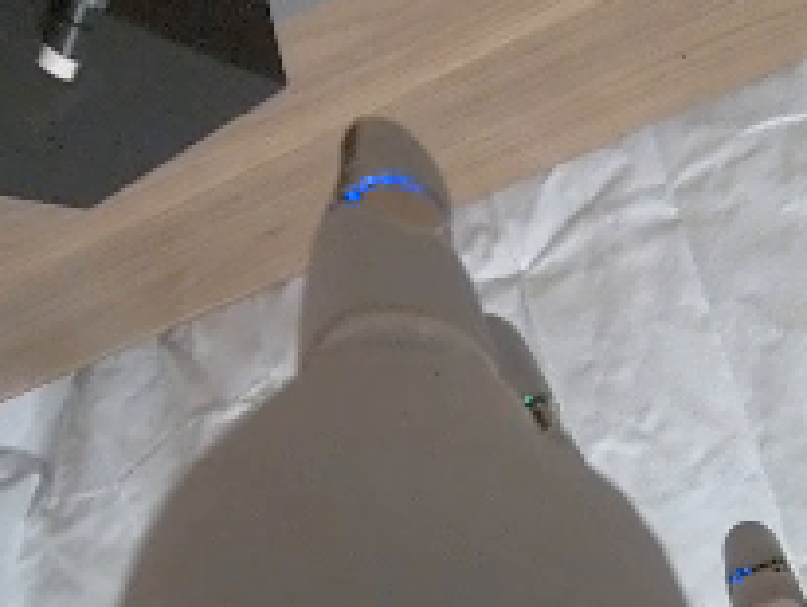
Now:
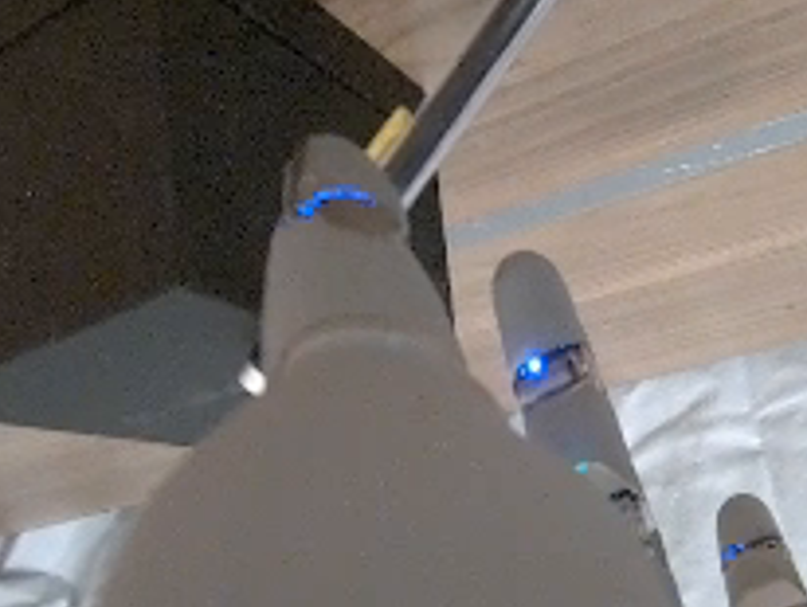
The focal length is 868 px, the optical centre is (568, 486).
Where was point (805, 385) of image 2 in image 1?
[715, 146]
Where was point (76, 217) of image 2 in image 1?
out of view
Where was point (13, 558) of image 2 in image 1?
out of view
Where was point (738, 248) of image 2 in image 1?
out of view
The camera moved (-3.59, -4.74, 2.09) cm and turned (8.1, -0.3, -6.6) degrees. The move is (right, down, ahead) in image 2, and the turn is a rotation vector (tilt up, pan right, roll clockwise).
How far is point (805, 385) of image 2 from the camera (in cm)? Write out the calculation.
Match in image 1: (715, 146)
Lens distortion: small, but non-square pixels can throw off triangulation
Estimated depth ≈ 53.9 cm
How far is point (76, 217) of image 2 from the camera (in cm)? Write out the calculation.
Match in image 1: out of view, so can't triangulate
Estimated depth ≈ 16.2 cm
